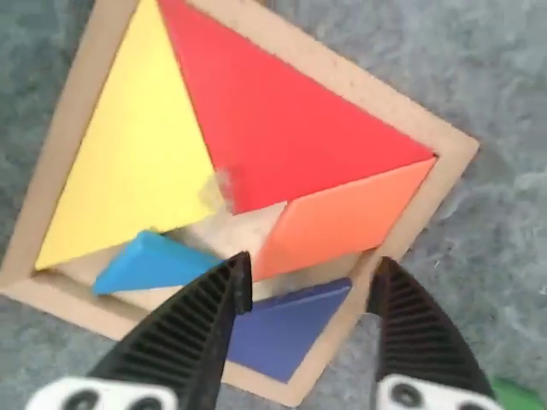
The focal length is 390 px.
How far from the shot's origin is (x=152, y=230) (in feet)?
0.455

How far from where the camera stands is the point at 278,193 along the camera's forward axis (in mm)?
136

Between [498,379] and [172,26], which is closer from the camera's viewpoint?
[172,26]

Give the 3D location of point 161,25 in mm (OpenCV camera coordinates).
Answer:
(-33, -53, 118)

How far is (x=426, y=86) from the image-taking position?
13.3 cm

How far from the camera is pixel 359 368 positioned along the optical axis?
169 millimetres

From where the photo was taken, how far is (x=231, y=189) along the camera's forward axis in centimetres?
13.4

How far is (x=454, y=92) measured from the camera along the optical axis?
0.134 m

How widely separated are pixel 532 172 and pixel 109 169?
0.152m

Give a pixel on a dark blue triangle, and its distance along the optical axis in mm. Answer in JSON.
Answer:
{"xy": [282, 328], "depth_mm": 155}

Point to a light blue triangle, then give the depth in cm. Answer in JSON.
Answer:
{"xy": [149, 260], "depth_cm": 13.7}

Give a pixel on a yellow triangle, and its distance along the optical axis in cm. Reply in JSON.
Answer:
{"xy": [138, 163], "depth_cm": 13.1}

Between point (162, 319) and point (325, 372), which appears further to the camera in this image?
point (325, 372)

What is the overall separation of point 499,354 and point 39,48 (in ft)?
0.701

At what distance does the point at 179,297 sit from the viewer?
0.101 meters

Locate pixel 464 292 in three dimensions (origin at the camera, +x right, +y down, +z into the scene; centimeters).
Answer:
(8.0, 3.8, 16.0)

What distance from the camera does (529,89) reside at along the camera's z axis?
0.441 ft

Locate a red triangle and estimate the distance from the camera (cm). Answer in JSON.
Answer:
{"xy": [282, 120], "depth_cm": 12.9}

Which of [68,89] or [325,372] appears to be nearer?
[68,89]

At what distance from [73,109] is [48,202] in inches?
1.34

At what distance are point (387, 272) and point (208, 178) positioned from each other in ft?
0.214
